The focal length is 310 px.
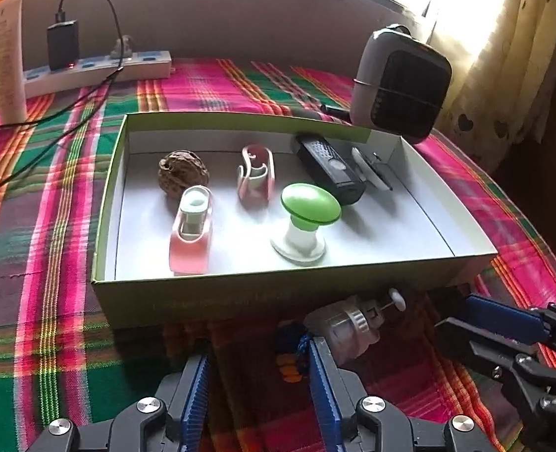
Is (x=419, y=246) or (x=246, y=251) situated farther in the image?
(x=419, y=246)

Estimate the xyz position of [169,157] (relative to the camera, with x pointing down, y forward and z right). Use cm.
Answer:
(-4.2, 17.2, -6.4)

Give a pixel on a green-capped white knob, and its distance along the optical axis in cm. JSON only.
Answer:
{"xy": [309, 214], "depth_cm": 15.3}

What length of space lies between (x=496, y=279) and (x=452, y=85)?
0.70 m

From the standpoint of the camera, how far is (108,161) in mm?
199

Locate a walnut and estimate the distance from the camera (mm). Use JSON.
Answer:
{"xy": [182, 168], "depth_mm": 169}

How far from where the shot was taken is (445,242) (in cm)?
22.5

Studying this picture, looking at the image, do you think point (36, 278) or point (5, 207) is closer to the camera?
point (36, 278)

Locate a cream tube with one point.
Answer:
(7,61)

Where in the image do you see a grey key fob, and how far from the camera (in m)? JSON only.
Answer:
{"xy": [370, 169], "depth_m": 0.228}

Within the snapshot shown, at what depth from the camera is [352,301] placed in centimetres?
13.6

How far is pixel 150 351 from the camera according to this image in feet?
0.38

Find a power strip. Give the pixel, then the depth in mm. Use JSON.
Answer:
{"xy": [95, 73], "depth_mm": 305}

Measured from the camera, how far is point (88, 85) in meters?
0.31

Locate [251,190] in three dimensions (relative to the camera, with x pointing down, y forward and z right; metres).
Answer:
(-0.023, 0.200, -0.017)

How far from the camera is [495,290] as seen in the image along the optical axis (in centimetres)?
20.6

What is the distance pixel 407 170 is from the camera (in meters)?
0.27

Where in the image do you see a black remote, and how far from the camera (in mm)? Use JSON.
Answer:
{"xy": [328, 167], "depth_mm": 212}

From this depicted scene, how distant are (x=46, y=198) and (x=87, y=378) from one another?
5.16 inches

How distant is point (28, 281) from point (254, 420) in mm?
134

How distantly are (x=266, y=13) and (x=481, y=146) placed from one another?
684mm

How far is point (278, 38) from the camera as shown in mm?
545

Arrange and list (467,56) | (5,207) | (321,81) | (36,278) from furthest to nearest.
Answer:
(467,56)
(321,81)
(5,207)
(36,278)
